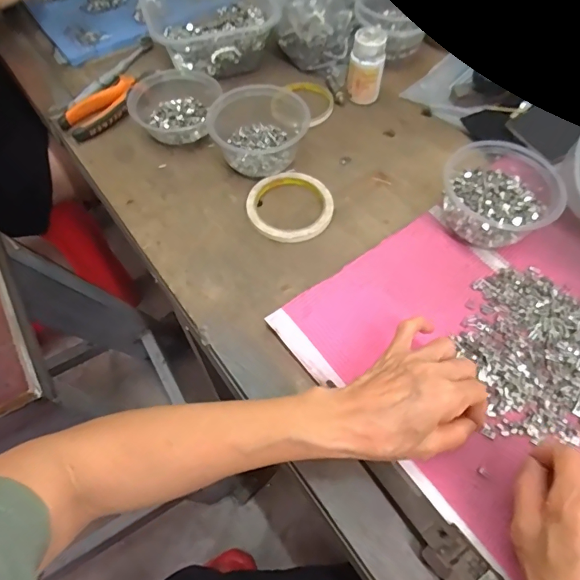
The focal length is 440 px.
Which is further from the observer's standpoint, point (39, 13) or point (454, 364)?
point (39, 13)

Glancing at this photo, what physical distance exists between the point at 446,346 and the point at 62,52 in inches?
26.15

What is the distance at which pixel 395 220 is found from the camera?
0.513 m

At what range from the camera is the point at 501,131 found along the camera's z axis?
551mm

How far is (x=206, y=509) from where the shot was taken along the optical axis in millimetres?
970

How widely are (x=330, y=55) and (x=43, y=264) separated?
0.542 metres

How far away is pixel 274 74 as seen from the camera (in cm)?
66.3

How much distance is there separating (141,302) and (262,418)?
100.4 centimetres

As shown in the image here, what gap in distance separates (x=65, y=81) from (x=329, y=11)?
0.382m

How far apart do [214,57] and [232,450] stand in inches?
20.43

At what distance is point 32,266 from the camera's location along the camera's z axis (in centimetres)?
68.9

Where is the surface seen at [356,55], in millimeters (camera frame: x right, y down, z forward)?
(84, -293, 556)

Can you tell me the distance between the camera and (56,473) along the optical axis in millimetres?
296

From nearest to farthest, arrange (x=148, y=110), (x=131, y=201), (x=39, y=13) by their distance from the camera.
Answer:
(x=131, y=201) → (x=148, y=110) → (x=39, y=13)

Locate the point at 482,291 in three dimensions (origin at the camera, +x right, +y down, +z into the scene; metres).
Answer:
(0.192, 0.002, 0.445)

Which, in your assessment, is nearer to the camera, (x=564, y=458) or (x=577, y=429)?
(x=564, y=458)

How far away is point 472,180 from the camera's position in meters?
0.476

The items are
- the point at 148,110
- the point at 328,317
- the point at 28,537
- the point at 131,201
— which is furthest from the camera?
the point at 148,110

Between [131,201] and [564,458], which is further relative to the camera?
[131,201]

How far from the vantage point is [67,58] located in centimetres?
63.6

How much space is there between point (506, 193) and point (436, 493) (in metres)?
0.309

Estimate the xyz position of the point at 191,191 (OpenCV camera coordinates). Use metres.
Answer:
(-0.118, -0.118, 0.529)

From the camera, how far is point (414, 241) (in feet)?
1.574
